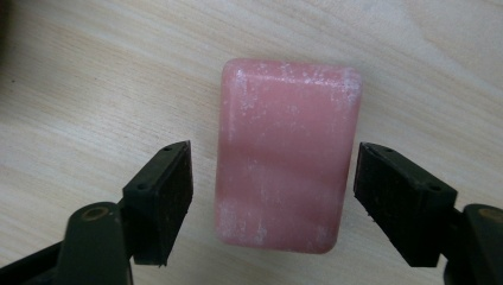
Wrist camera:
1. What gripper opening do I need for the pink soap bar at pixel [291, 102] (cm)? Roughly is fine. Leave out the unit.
4
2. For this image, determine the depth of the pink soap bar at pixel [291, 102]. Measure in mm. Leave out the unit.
77
